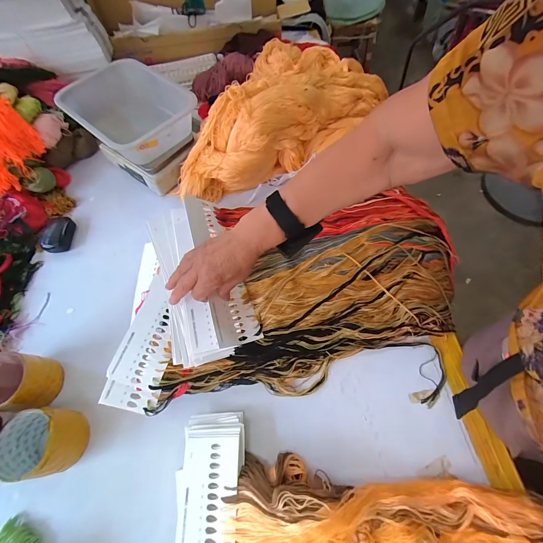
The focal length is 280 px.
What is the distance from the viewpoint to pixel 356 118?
63.1 centimetres

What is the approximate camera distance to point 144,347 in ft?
1.374

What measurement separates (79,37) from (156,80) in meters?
0.287

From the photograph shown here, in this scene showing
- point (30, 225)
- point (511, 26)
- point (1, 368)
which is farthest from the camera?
point (30, 225)

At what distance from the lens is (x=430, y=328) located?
1.516 ft

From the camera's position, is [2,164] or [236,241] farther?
[2,164]

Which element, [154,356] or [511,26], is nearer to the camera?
[511,26]

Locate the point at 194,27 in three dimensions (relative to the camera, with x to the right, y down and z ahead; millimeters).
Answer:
(-218, -693, 790)

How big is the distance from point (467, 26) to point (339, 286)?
232.9cm

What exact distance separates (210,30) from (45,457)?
1055 mm

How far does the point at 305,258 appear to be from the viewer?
0.477 metres

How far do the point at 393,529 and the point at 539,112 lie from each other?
43.2cm

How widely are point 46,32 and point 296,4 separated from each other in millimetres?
721

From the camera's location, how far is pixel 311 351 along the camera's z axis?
17.55 inches

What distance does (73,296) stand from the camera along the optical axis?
0.547 metres

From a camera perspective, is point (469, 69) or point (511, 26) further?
point (469, 69)

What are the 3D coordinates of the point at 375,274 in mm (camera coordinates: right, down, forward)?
(178, 5, 476)

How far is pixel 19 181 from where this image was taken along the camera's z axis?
0.601 metres

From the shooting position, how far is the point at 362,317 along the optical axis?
0.459 metres

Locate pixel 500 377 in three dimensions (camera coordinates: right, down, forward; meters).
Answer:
(0.249, 0.115, 0.303)

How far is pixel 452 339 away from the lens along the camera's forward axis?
0.465 meters

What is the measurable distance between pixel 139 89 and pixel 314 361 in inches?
29.18

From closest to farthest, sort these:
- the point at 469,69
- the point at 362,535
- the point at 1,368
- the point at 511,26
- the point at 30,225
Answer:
the point at 511,26, the point at 469,69, the point at 362,535, the point at 1,368, the point at 30,225
